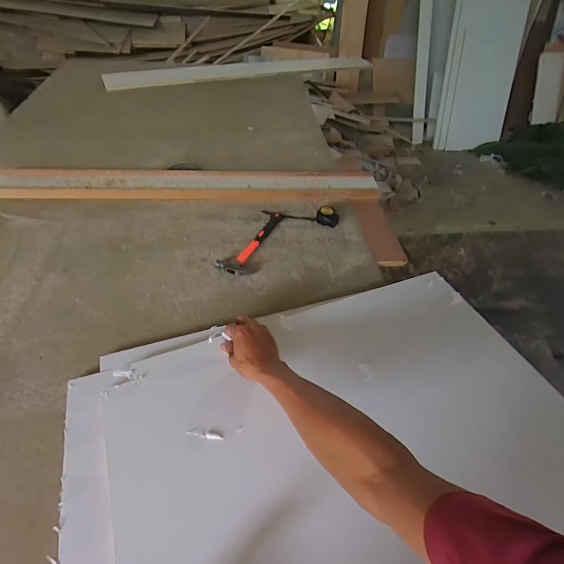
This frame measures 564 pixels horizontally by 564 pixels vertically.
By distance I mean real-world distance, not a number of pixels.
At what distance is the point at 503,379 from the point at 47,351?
0.873 meters

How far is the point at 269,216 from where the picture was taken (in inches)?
39.32

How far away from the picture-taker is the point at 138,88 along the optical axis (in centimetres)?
154.0

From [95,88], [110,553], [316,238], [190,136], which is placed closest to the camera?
[110,553]

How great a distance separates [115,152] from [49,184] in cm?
23.5

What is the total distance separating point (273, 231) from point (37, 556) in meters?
0.771

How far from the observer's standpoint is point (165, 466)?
1.702 feet

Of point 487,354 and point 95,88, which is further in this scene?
point 95,88

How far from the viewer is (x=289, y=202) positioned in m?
1.076

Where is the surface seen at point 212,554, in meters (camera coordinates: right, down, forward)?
(-0.089, 0.348, 0.455)

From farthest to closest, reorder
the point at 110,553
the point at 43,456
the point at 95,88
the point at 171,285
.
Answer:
the point at 95,88, the point at 171,285, the point at 43,456, the point at 110,553

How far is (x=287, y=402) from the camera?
0.504 m

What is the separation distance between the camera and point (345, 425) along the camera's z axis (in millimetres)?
415

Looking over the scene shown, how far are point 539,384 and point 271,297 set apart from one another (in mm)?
548

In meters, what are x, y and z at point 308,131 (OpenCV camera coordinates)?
(0.105, -0.604, 1.431)

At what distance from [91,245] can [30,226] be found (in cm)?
17.8

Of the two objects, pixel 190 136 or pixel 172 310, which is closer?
pixel 172 310

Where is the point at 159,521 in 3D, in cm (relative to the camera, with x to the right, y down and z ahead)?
(-16.3, 31.8, 47.3)

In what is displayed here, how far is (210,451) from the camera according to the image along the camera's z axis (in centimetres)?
54.0

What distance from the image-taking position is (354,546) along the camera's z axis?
45.8cm

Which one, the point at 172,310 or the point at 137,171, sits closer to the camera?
the point at 172,310

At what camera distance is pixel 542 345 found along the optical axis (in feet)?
5.613

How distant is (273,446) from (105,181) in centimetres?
89.5
